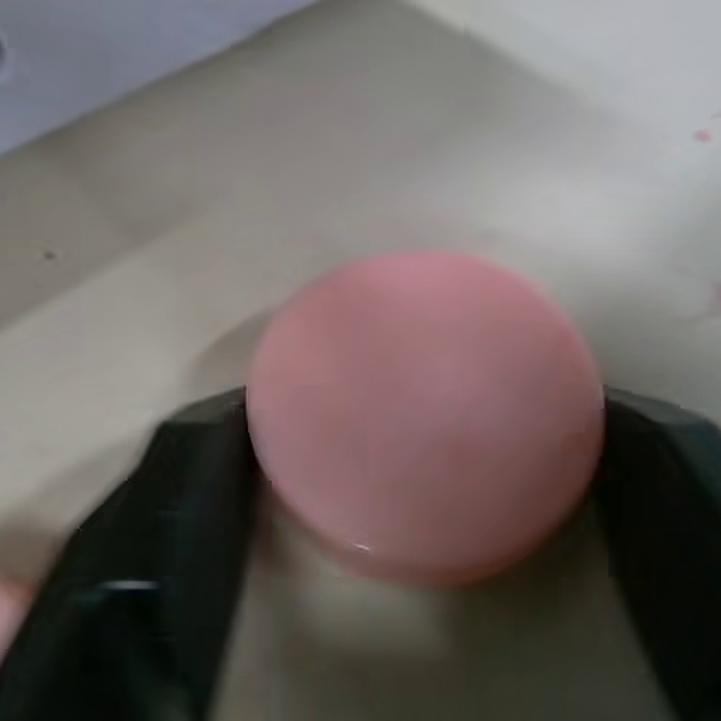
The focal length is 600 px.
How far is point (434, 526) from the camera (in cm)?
7.9
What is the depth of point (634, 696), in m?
0.075
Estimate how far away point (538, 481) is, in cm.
8.0
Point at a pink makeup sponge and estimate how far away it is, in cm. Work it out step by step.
Pixel: (425, 409)
Opposite edges: (305, 290), (548, 534)
Span in pixels = √((548 − 305)² + (534 − 290)²) = 344 px
Physical span ≈ 5.3 cm
Distance from the camera = focal length × physical span / span in pixels = 600 × 5.3 / 344 = 9.2 cm
